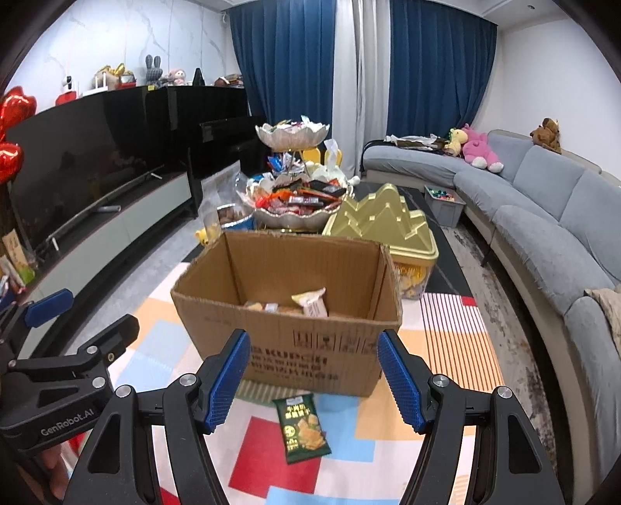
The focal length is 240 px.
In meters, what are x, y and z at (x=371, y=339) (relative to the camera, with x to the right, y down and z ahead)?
(0.050, 0.063, 0.198)

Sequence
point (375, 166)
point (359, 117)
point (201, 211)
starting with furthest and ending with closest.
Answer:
1. point (359, 117)
2. point (375, 166)
3. point (201, 211)

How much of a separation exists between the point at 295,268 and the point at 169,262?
1221 millimetres

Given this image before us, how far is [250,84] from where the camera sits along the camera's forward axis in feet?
6.797

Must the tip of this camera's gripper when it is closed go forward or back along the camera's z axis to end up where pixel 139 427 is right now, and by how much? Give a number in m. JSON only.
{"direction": "back", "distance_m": 0.075}

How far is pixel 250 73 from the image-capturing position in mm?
1968

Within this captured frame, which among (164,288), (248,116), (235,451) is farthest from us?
(248,116)

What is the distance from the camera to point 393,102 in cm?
197.1

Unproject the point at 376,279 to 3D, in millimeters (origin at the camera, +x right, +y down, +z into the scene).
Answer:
(87, 16, 326)

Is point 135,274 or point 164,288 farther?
point 135,274

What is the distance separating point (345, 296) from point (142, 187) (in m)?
1.632

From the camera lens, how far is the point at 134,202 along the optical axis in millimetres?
1067

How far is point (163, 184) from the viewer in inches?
50.08

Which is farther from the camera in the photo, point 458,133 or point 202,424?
point 458,133

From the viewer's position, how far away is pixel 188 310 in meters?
0.220

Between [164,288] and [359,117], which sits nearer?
[164,288]

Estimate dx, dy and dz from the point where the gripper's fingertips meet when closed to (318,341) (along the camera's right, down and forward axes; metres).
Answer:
(0.003, 0.031, 0.081)

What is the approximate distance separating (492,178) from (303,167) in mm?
1526

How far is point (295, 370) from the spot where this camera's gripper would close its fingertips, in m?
0.145

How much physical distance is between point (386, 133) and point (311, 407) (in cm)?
261.8

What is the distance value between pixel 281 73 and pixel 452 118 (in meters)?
1.890

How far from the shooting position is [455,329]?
1.185 ft

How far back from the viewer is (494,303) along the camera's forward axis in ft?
2.998

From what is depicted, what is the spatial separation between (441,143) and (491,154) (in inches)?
19.86

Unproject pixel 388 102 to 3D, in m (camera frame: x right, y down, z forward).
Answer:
(0.780, -1.733, 1.998)

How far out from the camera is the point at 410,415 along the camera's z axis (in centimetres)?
7.3

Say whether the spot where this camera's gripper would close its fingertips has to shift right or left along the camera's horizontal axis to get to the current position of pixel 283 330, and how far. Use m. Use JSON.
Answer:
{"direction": "left", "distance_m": 0.028}
